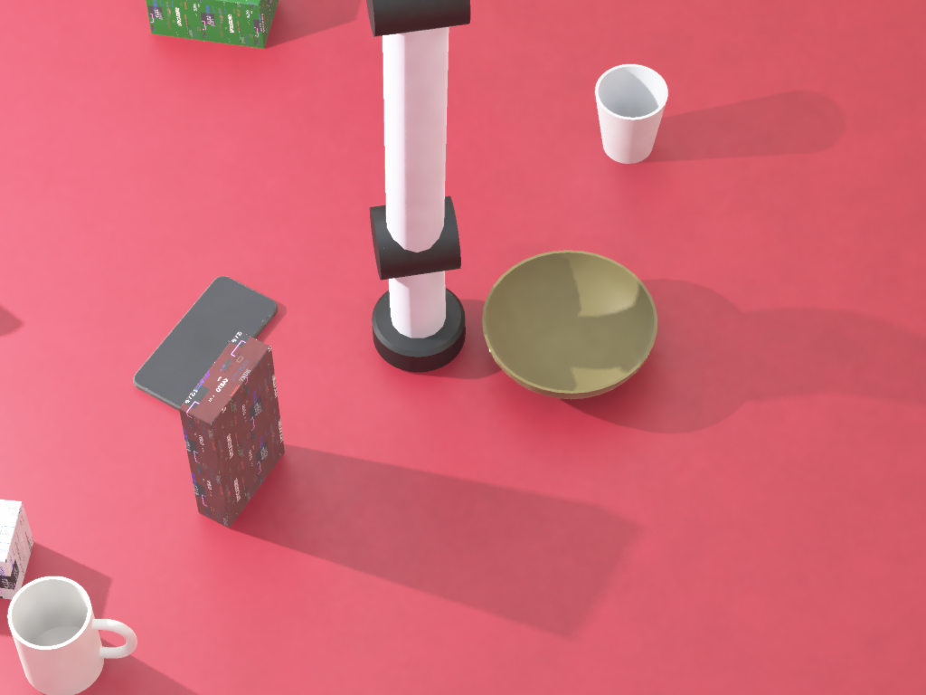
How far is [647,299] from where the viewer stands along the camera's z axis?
8.066 ft

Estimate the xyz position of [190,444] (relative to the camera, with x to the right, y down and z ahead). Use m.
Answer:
(-0.248, 0.089, 2.271)

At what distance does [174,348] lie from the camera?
247.4 centimetres

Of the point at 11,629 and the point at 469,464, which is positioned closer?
the point at 11,629

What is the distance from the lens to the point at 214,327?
2489mm

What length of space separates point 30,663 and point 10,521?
0.140 metres

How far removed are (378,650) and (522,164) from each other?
58.8 cm

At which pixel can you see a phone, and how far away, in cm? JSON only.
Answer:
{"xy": [203, 339], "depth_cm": 248.0}

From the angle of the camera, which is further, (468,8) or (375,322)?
(375,322)

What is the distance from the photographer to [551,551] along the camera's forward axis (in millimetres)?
2348

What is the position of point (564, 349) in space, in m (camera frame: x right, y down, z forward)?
(0.101, 0.002, 2.474)

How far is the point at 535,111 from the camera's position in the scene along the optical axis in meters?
2.655

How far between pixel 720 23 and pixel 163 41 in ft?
1.994

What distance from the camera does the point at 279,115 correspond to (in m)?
2.656

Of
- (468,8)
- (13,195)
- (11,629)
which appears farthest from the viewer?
(13,195)

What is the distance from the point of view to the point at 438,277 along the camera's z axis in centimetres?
238.2

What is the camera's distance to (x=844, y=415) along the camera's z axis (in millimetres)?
2432

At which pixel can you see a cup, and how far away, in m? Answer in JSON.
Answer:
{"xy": [629, 110], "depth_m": 2.624}

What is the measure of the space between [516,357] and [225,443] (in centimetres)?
34.2
